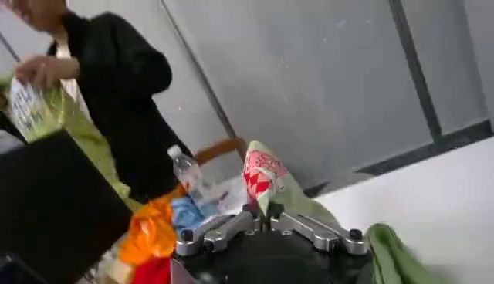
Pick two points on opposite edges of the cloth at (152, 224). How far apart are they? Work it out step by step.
Actual span ≈ 10.7 cm
Edge pixels: (131, 220), (173, 228)
Span in pixels = √((173 - 131)² + (228 - 220)²) = 43 px
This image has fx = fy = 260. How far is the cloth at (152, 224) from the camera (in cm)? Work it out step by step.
Depth = focal length × actual span / span in pixels = 260 × 10.7 / 43 = 64.7 cm
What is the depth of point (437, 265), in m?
0.33
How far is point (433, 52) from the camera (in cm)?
150.8
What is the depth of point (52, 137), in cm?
65.0
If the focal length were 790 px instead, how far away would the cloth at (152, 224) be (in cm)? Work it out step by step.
Depth = focal length × actual span / span in pixels = 790 × 10.7 / 43 = 196.6 cm
